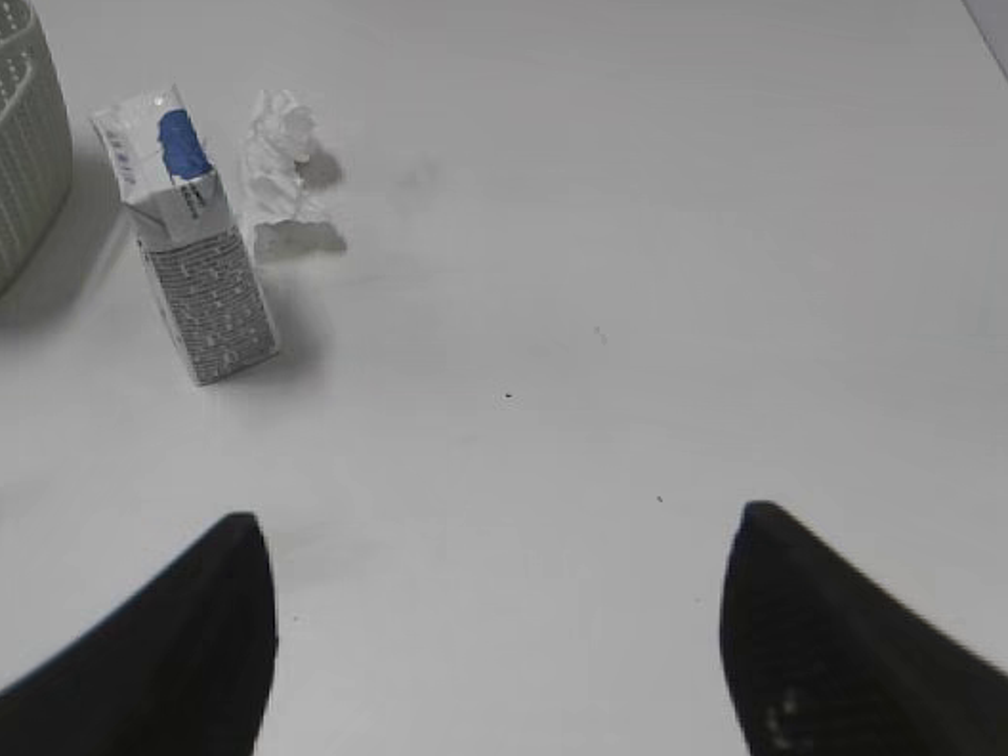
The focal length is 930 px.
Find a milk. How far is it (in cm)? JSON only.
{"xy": [193, 235], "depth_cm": 34.7}
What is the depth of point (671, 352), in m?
0.409
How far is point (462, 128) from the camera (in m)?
0.510
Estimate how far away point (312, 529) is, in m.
0.360
